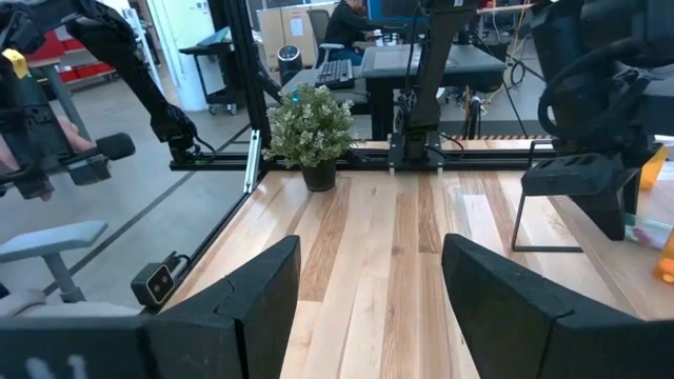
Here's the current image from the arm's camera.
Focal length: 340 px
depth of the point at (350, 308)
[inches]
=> Roughly 18.2 in
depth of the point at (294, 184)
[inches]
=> Roughly 31.3 in
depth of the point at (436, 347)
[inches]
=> Roughly 15.8 in
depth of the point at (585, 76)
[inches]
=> Roughly 11.1 in
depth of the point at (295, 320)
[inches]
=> Roughly 17.8 in
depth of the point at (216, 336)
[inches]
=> Roughly 2.0 in
